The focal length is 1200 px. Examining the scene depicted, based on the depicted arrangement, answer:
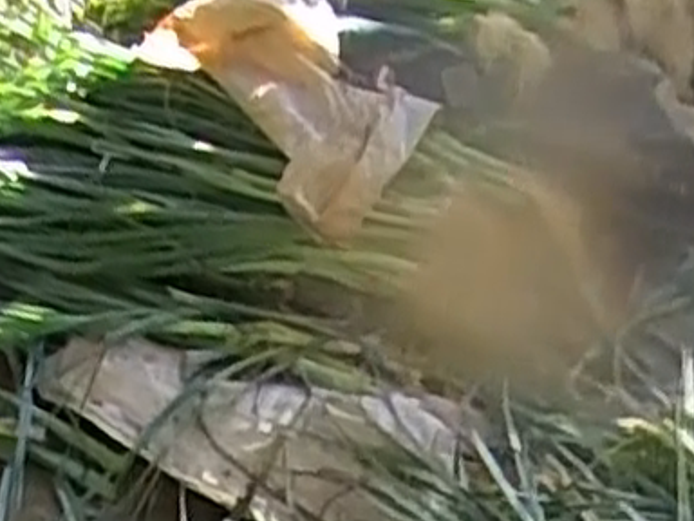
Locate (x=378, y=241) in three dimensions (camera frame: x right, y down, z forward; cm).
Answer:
(3.3, -2.0, 127.1)

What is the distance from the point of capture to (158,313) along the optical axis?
1209 mm

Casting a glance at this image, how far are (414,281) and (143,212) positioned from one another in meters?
0.301

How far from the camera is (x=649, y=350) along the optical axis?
1.331 m

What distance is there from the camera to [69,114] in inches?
52.42

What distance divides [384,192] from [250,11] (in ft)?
0.776

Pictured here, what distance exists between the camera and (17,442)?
44.80 inches

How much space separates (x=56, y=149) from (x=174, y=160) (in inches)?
5.40

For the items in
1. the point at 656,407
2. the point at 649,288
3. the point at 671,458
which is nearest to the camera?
the point at 671,458

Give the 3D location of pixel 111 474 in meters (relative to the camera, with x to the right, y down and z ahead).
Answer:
(-0.222, 0.202, 1.117)

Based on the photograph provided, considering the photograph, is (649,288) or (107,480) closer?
(107,480)

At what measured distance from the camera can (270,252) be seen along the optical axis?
123.2 cm

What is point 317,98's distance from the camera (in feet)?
4.127

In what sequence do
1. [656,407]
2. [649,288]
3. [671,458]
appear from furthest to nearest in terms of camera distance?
1. [649,288]
2. [656,407]
3. [671,458]

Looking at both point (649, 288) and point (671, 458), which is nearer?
point (671, 458)

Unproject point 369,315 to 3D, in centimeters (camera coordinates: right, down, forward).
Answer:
(2.4, 5.9, 127.8)

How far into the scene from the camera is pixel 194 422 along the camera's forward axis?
3.757 ft

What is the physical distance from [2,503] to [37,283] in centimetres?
26.4

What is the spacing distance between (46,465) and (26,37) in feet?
2.282

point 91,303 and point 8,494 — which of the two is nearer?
point 8,494

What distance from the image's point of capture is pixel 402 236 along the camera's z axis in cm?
128.5

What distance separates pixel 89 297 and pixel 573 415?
0.505 metres

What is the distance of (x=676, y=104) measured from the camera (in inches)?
60.74
